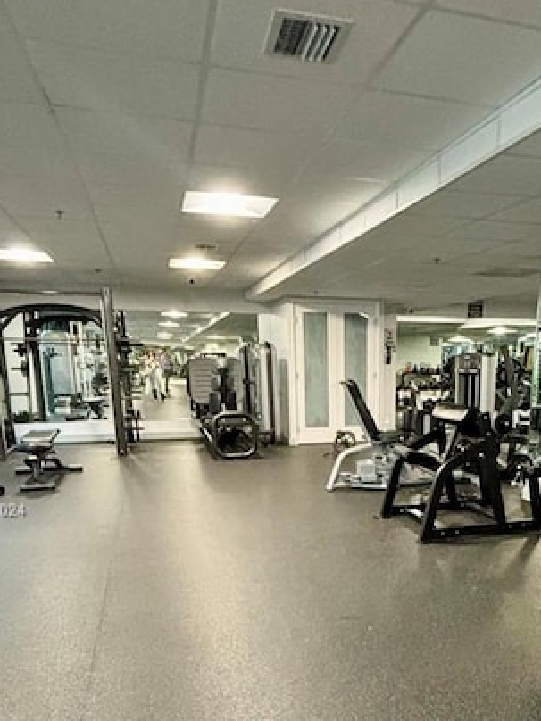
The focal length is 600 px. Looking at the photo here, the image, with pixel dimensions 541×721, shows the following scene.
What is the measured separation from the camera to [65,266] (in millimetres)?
10038

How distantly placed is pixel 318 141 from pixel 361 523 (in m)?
2.87

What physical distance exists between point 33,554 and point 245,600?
188 cm

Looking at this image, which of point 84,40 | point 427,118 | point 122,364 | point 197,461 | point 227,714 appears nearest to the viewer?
point 227,714

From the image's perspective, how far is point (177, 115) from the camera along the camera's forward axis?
3767 millimetres

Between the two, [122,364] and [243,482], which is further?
[122,364]

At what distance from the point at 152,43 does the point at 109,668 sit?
8.81 feet

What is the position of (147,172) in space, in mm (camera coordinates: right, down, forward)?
(-796, -1202, 4849)

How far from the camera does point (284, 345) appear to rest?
36.3 ft

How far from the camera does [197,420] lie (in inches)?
444

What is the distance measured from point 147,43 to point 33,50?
52 cm

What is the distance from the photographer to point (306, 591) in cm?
345

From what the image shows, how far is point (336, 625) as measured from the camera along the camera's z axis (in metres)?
2.92

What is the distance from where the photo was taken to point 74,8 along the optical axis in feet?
9.24

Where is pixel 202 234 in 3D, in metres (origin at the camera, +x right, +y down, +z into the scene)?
(-0.63, -1.18, 7.01)

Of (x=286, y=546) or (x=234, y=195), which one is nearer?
(x=286, y=546)

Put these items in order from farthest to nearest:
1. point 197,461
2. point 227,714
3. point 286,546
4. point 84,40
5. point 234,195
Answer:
point 197,461
point 234,195
point 286,546
point 84,40
point 227,714

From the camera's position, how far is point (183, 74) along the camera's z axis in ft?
10.8

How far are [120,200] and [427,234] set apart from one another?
259 centimetres

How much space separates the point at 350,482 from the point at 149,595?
3600mm

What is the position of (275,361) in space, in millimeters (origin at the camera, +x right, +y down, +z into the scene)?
(169, 156, 11417)

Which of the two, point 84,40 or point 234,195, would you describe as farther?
point 234,195

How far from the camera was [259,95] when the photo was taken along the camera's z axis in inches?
135
